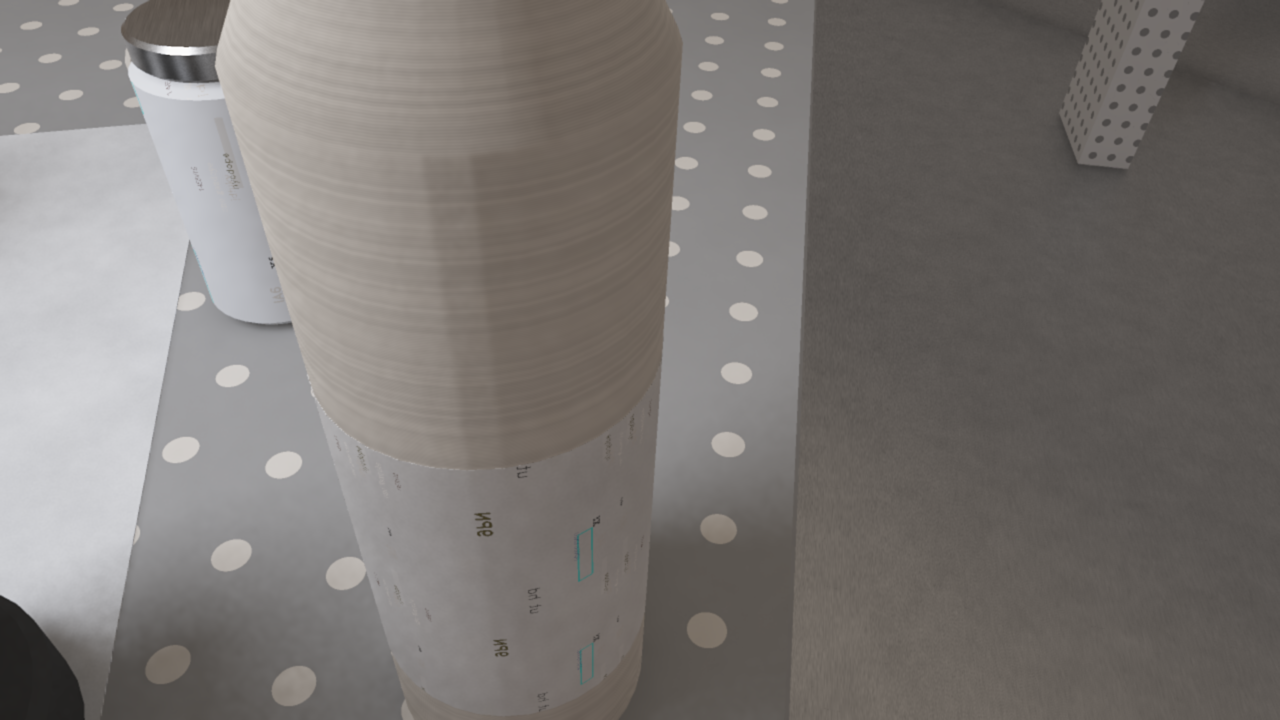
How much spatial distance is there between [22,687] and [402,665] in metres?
0.12

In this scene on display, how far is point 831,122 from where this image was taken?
245.1cm

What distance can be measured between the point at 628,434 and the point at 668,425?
0.671ft

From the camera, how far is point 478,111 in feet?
0.47

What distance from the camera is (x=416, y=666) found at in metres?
0.27

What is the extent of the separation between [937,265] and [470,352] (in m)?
1.96

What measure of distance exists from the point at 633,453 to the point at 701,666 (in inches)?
5.61

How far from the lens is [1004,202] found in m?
2.19

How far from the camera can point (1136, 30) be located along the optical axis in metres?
2.09

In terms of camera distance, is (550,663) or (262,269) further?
(262,269)

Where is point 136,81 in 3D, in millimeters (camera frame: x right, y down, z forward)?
(-209, -116, 380)

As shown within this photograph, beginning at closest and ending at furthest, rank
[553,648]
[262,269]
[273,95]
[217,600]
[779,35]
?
1. [273,95]
2. [553,648]
3. [217,600]
4. [262,269]
5. [779,35]

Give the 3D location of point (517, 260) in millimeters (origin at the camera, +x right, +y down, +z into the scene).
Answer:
(-22, -18, 163)

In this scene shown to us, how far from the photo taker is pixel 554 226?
0.16 metres

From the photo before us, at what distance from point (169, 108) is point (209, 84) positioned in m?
0.02

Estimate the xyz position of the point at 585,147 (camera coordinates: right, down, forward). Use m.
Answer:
(-0.009, -0.036, 0.154)

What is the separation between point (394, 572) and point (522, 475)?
5.9cm

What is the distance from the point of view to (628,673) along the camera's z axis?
30.5 centimetres

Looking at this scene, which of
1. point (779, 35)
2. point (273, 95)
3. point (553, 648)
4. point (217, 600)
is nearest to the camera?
point (273, 95)

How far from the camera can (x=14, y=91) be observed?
0.63 m

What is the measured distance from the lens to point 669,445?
41.2 centimetres
